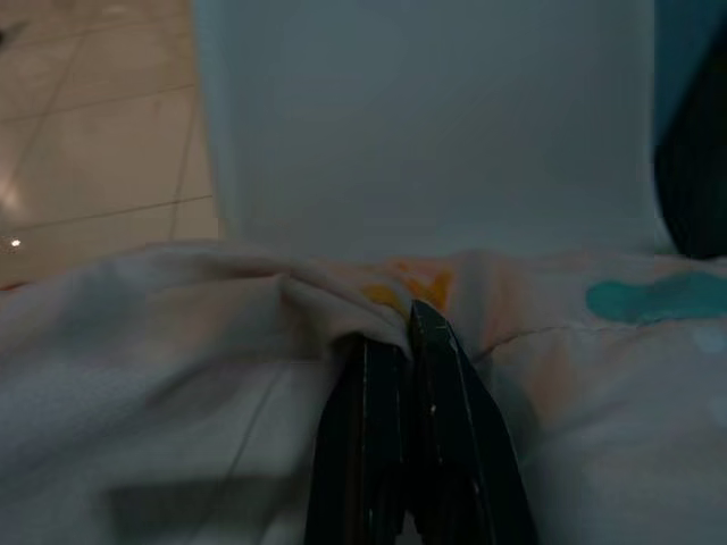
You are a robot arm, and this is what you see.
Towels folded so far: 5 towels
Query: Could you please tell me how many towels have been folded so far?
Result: 5 towels
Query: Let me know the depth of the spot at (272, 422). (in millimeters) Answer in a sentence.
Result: The range from the camera to the spot at (272, 422) is 89 millimetres.
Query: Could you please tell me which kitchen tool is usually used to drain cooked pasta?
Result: A colander
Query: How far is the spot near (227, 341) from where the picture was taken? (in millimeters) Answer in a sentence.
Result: In camera coordinates, the spot near (227, 341) has a depth of 90 millimetres.
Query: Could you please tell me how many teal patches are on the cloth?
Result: One
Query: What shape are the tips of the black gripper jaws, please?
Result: They are long and taper to a point.
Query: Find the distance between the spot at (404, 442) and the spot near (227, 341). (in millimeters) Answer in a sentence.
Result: From the spot at (404, 442) to the spot near (227, 341) it is 40 millimetres.
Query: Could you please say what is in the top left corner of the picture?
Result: A tiled floor
